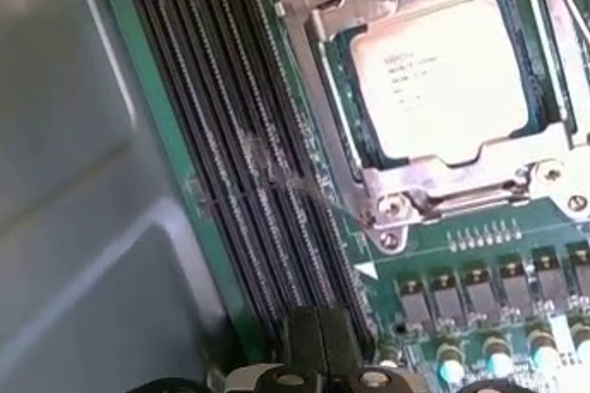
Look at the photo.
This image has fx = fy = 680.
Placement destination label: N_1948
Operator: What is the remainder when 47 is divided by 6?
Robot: The remainder is 5
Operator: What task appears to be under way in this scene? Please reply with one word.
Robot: Assembly
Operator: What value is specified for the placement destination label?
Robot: N_1948
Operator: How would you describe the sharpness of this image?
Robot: Somewhat soft and blurry
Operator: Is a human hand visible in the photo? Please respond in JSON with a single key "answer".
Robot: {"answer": "no"}
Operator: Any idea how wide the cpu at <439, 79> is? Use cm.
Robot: 4.3 cm
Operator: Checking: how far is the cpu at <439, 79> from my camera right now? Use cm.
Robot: 18.8 cm
